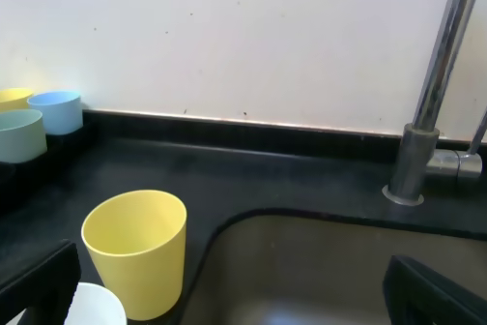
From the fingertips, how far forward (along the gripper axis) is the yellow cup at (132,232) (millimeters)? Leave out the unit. 138
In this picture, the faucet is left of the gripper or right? right
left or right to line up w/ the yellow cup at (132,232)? left
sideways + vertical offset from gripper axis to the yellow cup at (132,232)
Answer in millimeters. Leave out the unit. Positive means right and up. [-89, -114]
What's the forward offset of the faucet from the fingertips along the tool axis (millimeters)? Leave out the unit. 250
